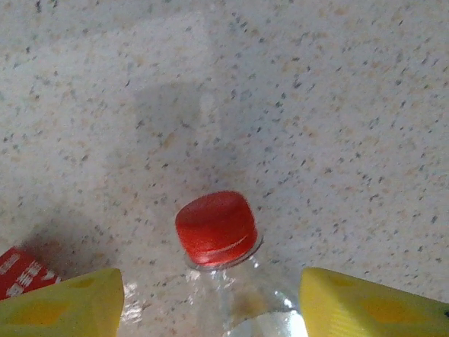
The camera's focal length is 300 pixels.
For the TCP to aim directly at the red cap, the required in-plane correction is 0.1in right and 0.3in up.
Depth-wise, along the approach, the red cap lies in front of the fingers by 0.6in.
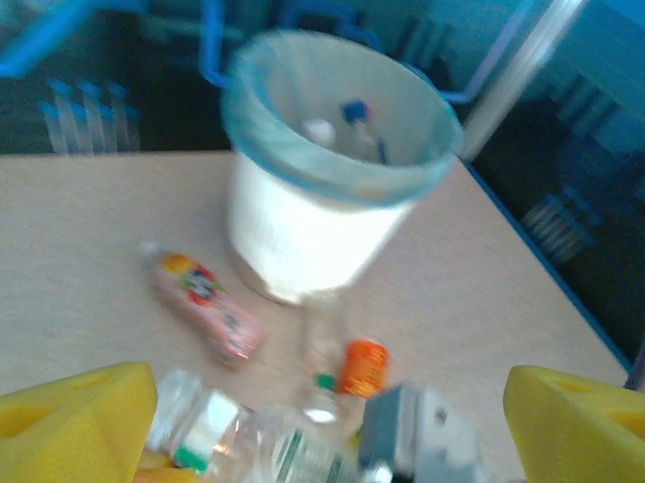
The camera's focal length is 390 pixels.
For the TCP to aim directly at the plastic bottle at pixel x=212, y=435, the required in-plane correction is 2.4in left and 4.5in down.
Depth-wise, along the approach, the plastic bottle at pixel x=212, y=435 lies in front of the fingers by 2.8in.
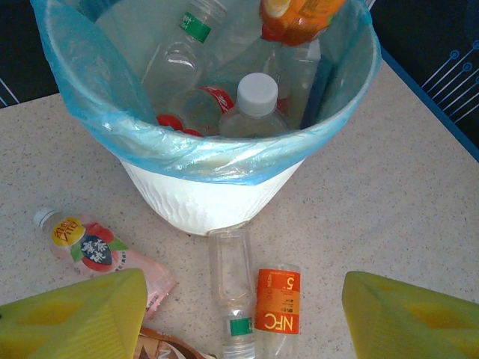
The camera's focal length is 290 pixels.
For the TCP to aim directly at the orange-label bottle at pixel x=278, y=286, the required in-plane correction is 1.8in right and 8.7in down.
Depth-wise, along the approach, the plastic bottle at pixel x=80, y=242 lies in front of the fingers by 8.4in.
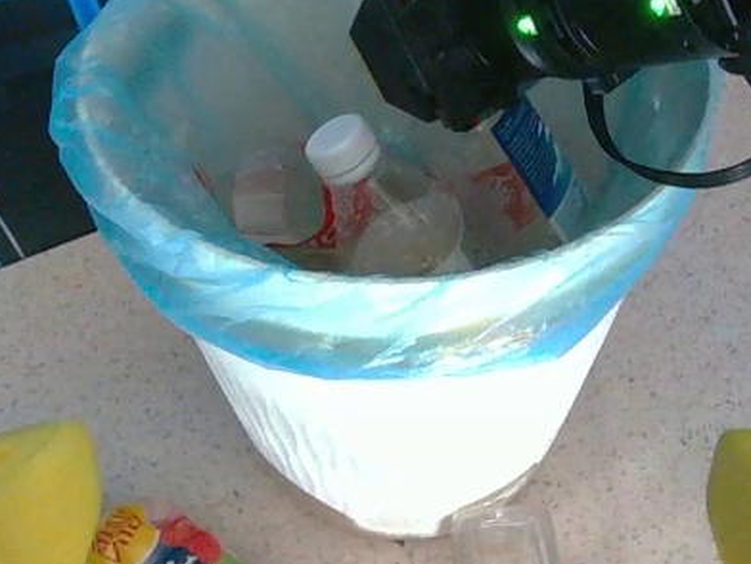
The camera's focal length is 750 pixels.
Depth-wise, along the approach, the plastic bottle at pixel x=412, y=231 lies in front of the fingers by 10.1in.
